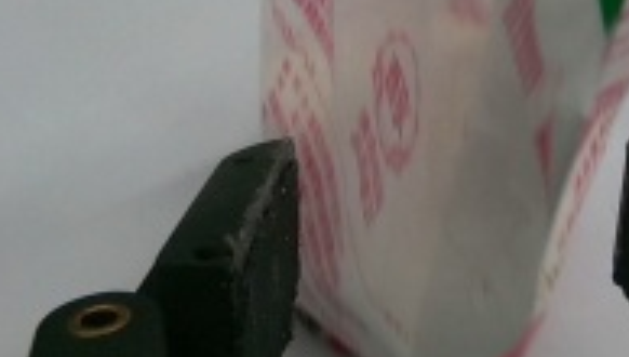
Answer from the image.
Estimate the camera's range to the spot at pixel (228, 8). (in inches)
11.7in
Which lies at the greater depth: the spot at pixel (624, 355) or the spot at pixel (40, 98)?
The spot at pixel (40, 98)
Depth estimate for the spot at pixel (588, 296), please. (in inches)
7.9in
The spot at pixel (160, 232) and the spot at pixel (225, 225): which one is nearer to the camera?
The spot at pixel (225, 225)
